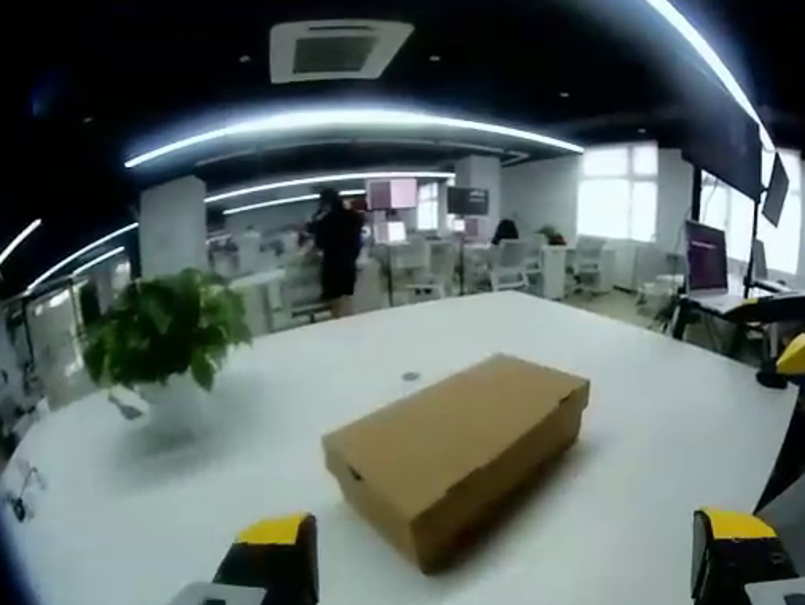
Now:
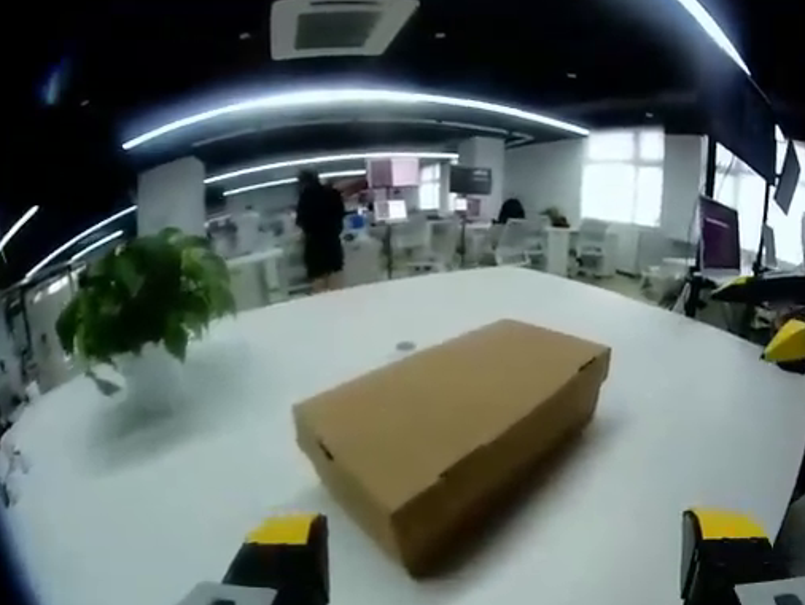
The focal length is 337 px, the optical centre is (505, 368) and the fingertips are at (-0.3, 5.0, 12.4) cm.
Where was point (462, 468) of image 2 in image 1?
[463, 486]
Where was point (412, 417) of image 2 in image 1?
[424, 446]
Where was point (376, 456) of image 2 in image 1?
[396, 477]
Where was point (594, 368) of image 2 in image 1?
[574, 400]
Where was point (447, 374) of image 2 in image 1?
[450, 408]
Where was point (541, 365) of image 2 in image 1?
[529, 397]
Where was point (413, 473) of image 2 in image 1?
[426, 489]
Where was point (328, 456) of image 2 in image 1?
[357, 478]
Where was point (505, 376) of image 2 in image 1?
[498, 409]
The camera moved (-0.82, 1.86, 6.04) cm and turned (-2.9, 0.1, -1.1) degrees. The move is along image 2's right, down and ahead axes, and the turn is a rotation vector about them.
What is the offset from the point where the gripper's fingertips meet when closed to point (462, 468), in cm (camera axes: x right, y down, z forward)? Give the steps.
Match in image 1: (463, 486)
Lens distortion: small
Corrected for the turn = (463, 486) rotated by (2.9, -0.1, 1.1) degrees = (461, 466)
Disparity in y = 466 - 468 = -2 px, too small to triangulate
Depth ≈ 20.9 cm
Right of the camera ≈ -2.8 cm
Down from the camera ≈ 6.5 cm
From the fingertips = (right, down, depth) - fingertips = (-2.8, 6.5, 20.9) - (-0.3, 5.0, 12.4) = (-2.5, 1.5, 8.5) cm
Between the fingers? no
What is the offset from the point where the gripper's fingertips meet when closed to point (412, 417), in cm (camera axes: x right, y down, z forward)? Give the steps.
Match in image 1: (424, 446)
Lens distortion: too large to triangulate
Depth ≈ 24.5 cm
Right of the camera ≈ -7.0 cm
Down from the camera ≈ 3.7 cm
From the fingertips = (right, down, depth) - fingertips = (-7.0, 3.7, 24.5) - (-0.3, 5.0, 12.4) = (-6.7, -1.3, 12.1) cm
Between the fingers? no
